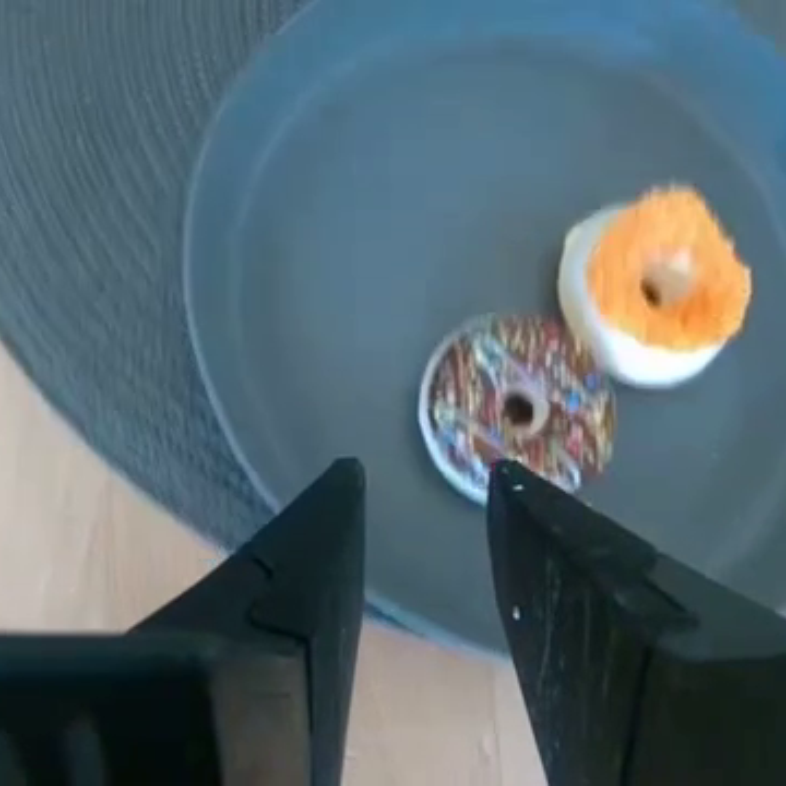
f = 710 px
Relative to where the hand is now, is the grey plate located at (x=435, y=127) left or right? Right.
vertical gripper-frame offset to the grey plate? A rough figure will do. Up by 6 centimetres.
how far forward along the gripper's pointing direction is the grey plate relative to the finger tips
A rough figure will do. ~12 centimetres.
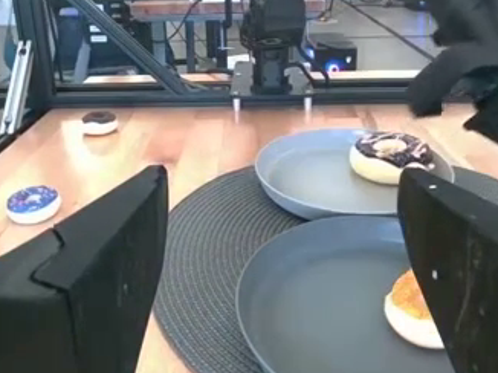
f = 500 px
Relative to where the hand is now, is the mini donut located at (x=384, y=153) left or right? Right.
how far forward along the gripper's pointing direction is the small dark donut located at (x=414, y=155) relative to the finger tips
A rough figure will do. ~36 centimetres.
